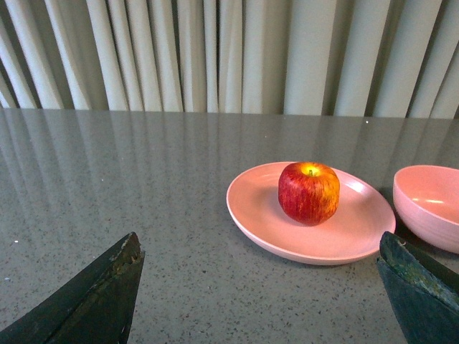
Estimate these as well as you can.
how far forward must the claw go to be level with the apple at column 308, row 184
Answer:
Close to 18.3 cm.
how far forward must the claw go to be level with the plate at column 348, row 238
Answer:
Close to 16.4 cm.
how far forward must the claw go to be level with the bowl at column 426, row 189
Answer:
Close to 23.5 cm.
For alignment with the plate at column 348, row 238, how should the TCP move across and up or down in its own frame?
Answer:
Shift 12.4 cm right and 15.0 cm down.
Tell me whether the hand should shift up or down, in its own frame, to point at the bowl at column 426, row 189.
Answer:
Go down.
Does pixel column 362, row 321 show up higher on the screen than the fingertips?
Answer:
No.
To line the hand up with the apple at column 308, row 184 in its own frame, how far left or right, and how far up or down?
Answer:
Go 7.6 cm right and 9.2 cm down.
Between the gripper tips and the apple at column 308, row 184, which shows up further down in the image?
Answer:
The gripper tips are further down in the image.
